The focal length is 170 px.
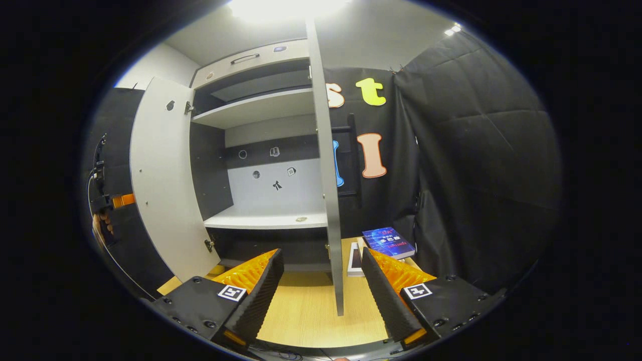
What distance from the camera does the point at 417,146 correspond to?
1.140 ft

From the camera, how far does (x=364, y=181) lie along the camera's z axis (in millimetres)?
385

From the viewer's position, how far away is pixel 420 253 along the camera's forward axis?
0.349m

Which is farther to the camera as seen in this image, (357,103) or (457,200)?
(357,103)

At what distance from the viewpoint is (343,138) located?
14.46 inches

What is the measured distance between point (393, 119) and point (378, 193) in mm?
229

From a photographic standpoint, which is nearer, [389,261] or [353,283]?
[389,261]

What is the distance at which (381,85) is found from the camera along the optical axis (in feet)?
1.145

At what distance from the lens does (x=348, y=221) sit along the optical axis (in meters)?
0.401

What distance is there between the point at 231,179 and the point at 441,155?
0.427 meters

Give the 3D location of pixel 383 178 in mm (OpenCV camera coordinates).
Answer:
(156, -17, 388)

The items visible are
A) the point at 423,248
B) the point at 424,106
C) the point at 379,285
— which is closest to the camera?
the point at 379,285

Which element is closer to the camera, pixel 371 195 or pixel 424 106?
pixel 424 106

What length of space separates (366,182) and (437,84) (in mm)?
318

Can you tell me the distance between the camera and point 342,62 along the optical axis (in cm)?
34.3

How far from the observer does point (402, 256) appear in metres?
0.217

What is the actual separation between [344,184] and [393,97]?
0.312 metres

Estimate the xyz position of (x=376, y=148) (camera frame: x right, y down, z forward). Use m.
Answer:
(0.134, -0.101, 0.374)

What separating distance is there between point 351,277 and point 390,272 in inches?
6.71

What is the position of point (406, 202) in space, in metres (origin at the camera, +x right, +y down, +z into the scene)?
(0.221, 0.054, 0.379)

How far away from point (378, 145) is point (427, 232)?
0.285 meters

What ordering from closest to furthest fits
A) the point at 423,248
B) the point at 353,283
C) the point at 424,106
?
the point at 353,283
the point at 424,106
the point at 423,248

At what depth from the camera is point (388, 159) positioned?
1.245ft
